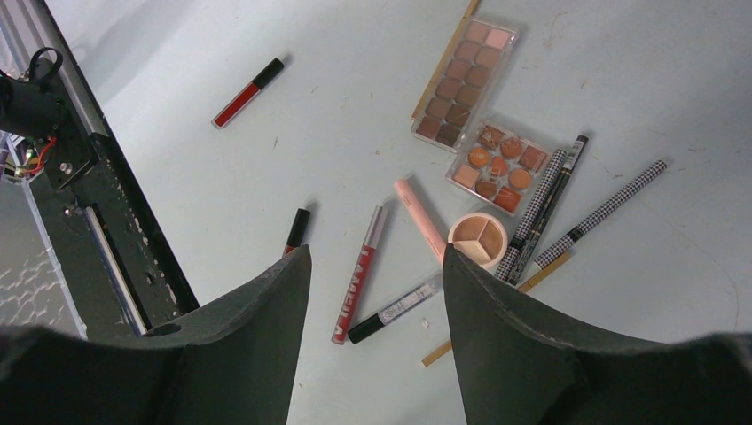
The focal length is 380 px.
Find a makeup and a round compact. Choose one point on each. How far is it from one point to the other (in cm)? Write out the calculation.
Makeup: pixel (369, 247), depth ≈ 35.1 cm
Round compact: pixel (479, 238), depth ≈ 32.6 cm
Difference across the image ≈ 9.5 cm
Depth difference = 35.1 - 32.6 = 2.5 cm
Distance = √(difference across the image² + depth difference²) = √(9.5² + 2.5²) = 9.8 cm
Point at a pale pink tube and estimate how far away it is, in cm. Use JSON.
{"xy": [426, 229], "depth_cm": 34.2}
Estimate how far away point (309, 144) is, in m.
0.40
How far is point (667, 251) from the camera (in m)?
0.30
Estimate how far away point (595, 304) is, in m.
0.31
